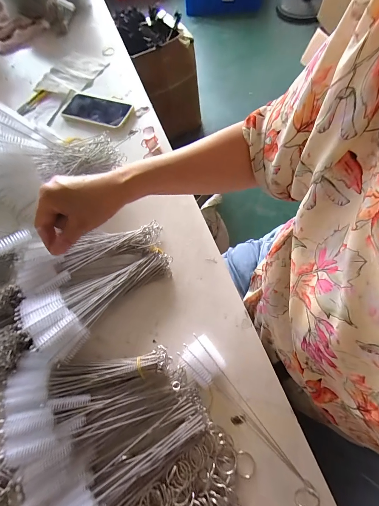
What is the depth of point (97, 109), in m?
0.55
